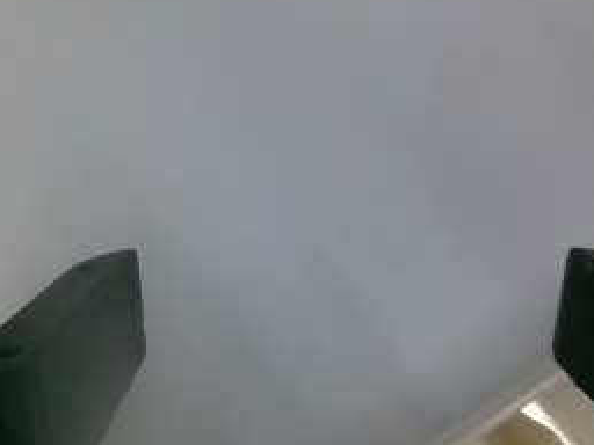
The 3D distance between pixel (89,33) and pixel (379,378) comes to 23.5 centimeters.
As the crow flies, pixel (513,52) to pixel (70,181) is 23.2 centimeters.
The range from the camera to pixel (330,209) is 24.3 centimeters.
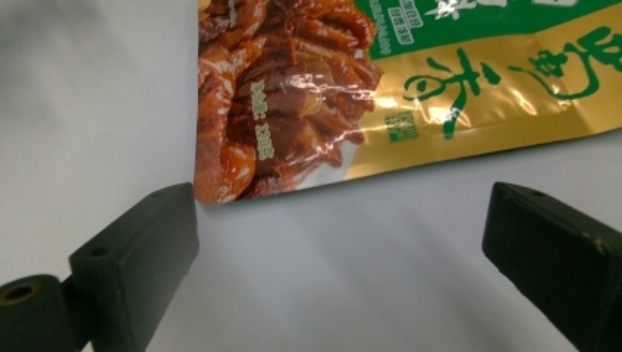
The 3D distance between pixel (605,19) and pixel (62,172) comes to 29.0 centimeters.
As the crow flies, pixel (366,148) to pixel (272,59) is 7.2 centimeters.
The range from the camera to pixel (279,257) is 14.1 centimeters.
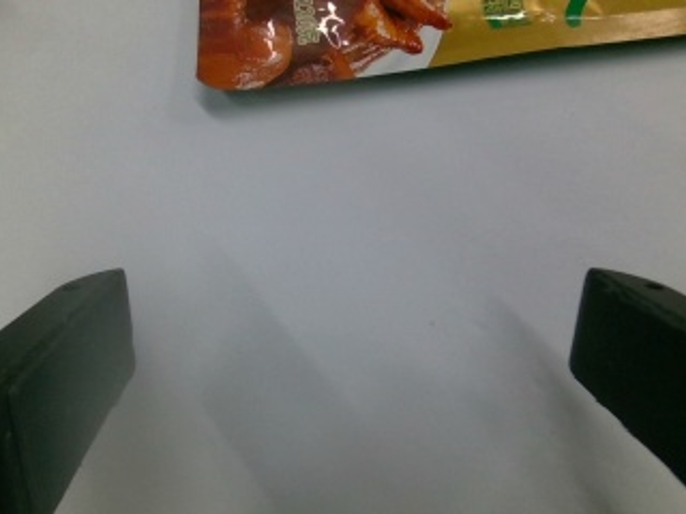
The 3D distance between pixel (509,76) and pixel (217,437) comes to 13.6 centimeters.
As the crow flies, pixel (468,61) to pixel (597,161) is 4.9 centimeters.
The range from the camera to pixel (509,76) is 15.0 centimeters.
